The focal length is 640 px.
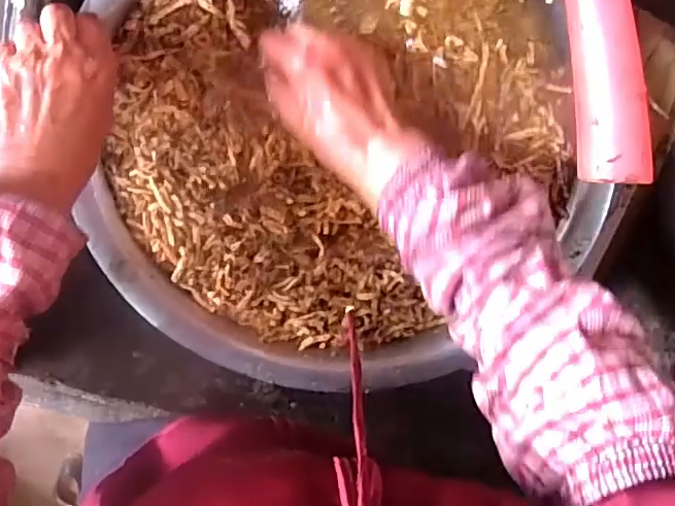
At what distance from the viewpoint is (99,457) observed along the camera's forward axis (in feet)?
1.582

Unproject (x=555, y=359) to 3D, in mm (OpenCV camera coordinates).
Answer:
(111, 47, 302)

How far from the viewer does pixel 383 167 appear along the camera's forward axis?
389 mm

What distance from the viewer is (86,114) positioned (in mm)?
335

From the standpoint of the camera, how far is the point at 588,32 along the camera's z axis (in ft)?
0.849

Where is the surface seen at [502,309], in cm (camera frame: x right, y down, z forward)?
(8.9, 2.7, 33.5)

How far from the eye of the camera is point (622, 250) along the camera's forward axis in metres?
0.604

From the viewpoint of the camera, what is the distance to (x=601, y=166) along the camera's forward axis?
26.3cm

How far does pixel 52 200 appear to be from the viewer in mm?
333

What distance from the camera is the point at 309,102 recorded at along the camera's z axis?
1.301 feet

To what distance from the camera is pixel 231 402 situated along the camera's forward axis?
0.526m

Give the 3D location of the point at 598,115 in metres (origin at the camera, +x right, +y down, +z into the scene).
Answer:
(0.117, -0.063, 0.261)
